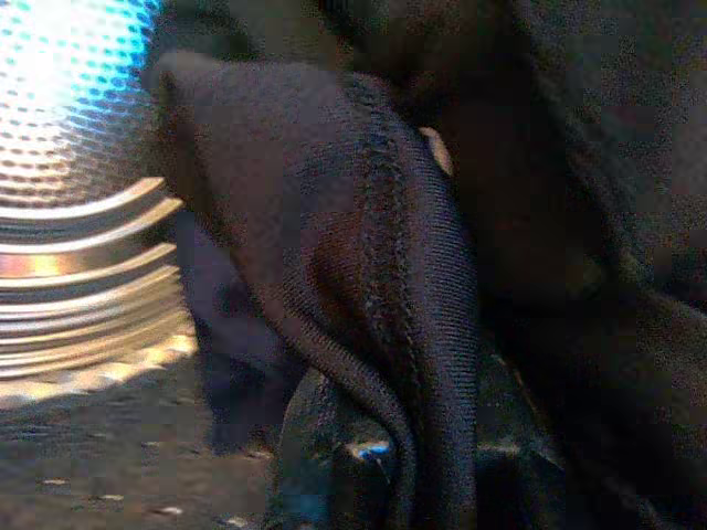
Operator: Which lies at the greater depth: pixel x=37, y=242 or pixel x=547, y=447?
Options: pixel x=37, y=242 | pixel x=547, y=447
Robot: pixel x=37, y=242
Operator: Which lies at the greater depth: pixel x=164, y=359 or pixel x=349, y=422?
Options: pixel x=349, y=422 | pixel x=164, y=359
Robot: pixel x=164, y=359
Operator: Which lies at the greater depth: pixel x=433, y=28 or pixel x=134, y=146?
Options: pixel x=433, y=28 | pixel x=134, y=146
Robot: pixel x=134, y=146
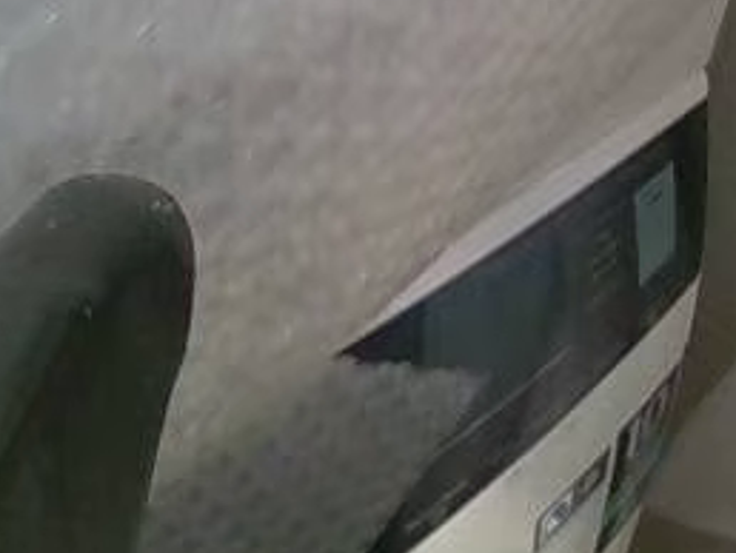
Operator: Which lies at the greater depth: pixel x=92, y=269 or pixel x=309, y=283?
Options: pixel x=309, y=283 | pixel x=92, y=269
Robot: pixel x=309, y=283
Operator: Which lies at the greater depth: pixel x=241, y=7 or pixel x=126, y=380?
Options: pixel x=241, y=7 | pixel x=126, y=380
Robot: pixel x=241, y=7
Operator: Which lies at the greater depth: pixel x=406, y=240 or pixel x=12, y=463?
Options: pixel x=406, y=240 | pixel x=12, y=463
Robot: pixel x=406, y=240
